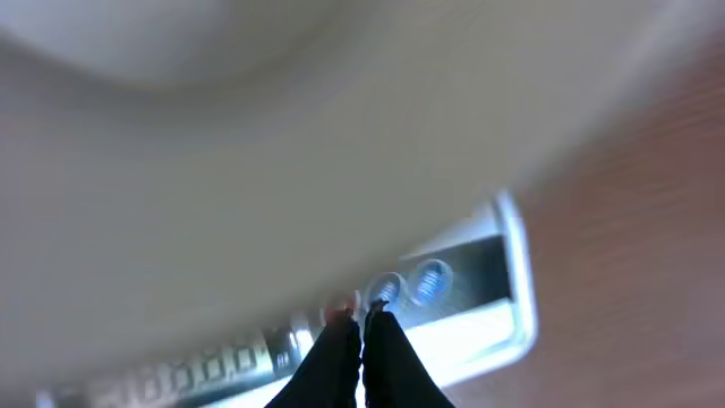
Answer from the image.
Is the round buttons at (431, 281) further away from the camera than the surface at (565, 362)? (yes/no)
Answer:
No.
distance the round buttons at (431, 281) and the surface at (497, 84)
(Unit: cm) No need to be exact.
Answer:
7 cm or so.
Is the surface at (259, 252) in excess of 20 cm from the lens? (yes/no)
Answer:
No.
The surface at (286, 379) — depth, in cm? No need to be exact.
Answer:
Somewhere near 11 cm.
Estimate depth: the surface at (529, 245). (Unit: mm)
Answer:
Maybe 138 mm.
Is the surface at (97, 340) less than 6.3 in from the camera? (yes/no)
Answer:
Yes.
